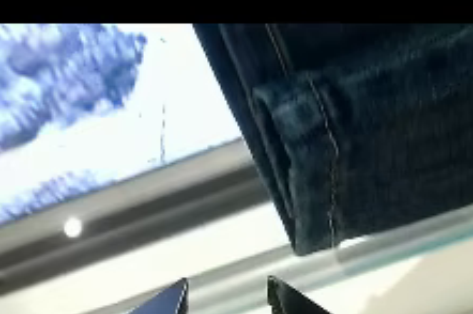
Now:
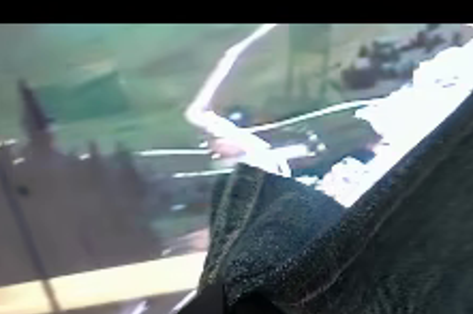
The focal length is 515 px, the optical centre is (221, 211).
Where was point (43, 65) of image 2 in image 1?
out of view
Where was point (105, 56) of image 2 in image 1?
out of view
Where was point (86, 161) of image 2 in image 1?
out of view
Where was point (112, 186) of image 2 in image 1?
out of view
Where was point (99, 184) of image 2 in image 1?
out of view
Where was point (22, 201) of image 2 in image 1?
out of view
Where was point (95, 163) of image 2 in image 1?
out of view
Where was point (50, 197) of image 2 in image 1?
out of view
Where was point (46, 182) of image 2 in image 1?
out of view
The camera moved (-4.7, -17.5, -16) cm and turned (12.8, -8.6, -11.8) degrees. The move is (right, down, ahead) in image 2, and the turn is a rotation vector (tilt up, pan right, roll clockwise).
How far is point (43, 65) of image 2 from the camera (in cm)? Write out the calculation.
In image 1: out of view, so can't triangulate
Depth by eye ≈ 28.1 cm
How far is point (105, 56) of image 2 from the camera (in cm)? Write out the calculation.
In image 1: out of view, so can't triangulate
Depth by eye ≈ 27.8 cm
